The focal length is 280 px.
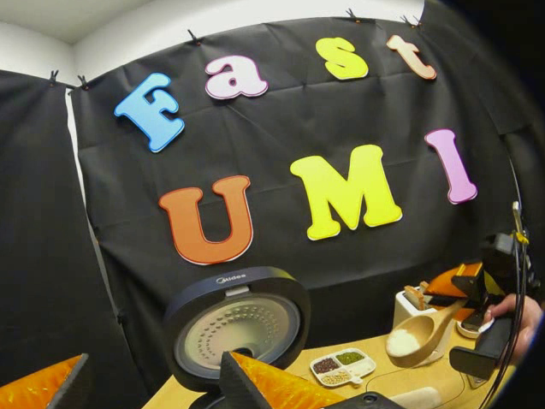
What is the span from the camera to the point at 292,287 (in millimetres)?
333

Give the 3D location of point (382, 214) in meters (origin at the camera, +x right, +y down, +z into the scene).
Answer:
(0.353, 0.022, 0.812)

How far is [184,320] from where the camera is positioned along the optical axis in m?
0.29

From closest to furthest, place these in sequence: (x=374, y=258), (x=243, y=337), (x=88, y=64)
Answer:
1. (x=243, y=337)
2. (x=374, y=258)
3. (x=88, y=64)

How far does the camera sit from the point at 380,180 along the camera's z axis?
2.713ft

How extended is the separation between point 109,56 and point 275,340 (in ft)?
5.94

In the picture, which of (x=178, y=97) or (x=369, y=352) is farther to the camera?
(x=178, y=97)

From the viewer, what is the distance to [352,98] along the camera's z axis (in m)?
0.87

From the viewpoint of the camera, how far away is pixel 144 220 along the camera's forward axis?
83.8 cm

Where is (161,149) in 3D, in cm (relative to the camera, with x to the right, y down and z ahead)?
(-36.8, -22.5, 87.1)

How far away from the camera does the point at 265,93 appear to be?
90.7cm

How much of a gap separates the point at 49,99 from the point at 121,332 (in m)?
1.08

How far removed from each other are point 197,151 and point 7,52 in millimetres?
1387

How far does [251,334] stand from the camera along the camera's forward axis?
0.35m

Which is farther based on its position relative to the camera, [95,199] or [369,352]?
[95,199]

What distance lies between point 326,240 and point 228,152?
0.44m

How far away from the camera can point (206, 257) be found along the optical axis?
82.3 cm

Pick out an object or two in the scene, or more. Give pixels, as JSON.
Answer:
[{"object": "spoon", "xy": [417, 338]}, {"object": "toaster", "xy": [412, 305]}]
